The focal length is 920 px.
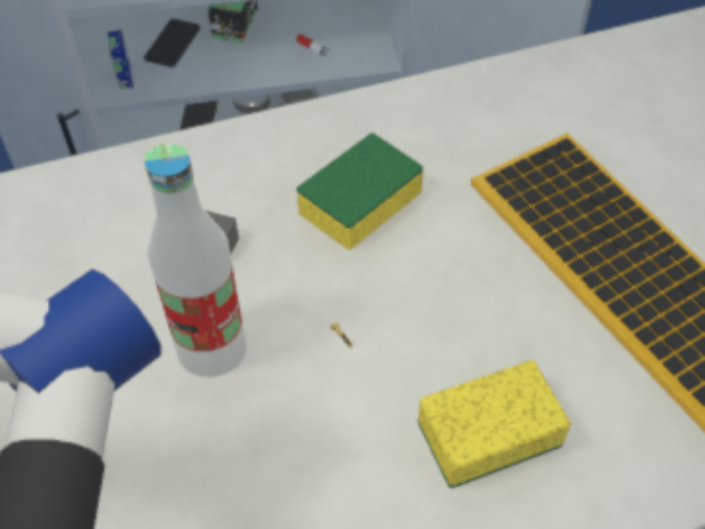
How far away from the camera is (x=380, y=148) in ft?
3.043

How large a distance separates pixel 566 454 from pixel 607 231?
24.5cm

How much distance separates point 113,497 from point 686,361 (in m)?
0.500

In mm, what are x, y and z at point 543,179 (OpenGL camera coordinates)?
(195, 87, -932)

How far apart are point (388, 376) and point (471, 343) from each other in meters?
0.084

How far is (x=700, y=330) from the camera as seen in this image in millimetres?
817

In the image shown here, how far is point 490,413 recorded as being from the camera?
73.5 cm

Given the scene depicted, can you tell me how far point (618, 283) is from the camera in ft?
2.780

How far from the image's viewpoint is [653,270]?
858 mm

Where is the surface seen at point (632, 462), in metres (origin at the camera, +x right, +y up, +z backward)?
(0.238, -0.167, -0.749)

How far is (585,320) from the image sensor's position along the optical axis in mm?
842

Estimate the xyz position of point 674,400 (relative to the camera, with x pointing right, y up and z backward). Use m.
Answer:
(0.286, -0.119, -0.783)

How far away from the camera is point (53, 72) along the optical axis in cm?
148.1

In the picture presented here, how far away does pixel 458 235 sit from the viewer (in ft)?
2.975

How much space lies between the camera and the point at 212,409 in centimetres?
78.5

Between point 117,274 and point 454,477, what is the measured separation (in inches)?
14.63
